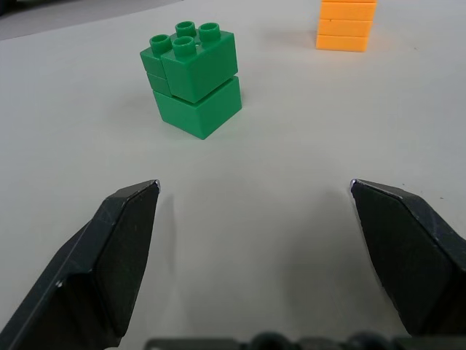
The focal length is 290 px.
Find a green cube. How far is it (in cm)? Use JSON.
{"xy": [199, 118], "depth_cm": 13.4}
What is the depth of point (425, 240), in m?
0.06
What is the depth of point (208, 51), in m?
0.12
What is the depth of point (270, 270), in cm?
9.2
